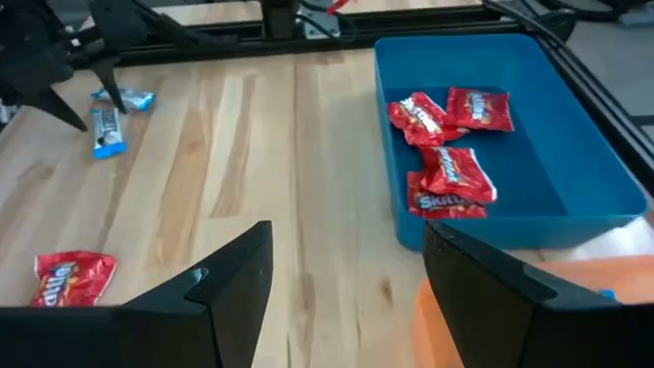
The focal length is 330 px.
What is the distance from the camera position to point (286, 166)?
366 mm

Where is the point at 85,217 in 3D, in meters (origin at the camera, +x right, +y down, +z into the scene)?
(-0.243, 0.036, 0.334)

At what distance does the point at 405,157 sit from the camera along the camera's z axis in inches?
14.31

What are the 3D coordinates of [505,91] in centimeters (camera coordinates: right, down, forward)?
(23.3, -11.7, 42.7)

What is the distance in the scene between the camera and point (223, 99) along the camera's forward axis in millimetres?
442

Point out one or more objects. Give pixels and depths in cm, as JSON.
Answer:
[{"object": "blue tray", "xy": [572, 154], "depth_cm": 31.5}]

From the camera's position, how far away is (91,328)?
0.113 feet

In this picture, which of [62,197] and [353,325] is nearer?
[353,325]

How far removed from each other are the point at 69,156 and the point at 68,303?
0.664ft

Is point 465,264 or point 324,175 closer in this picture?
point 465,264

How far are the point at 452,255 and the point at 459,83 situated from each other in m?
0.406

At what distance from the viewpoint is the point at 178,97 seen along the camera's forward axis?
450 mm

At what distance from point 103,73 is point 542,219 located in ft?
1.428

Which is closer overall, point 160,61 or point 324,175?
point 324,175

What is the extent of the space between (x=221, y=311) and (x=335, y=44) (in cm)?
49.3

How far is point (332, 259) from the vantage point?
0.972ft

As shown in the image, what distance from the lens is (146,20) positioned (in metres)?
0.454

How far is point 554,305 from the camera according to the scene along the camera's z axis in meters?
0.058
